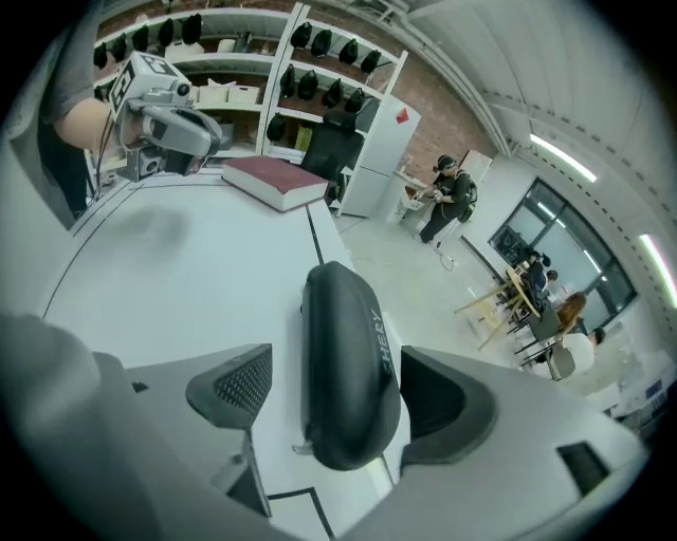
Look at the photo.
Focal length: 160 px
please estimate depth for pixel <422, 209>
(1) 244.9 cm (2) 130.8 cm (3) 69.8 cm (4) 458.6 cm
1
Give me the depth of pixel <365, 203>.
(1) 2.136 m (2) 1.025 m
1
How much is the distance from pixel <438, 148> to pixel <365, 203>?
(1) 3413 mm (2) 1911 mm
2
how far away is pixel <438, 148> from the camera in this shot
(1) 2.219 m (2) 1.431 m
1
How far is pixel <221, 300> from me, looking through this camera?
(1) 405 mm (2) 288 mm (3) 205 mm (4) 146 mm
4
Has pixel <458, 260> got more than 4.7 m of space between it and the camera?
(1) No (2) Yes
1
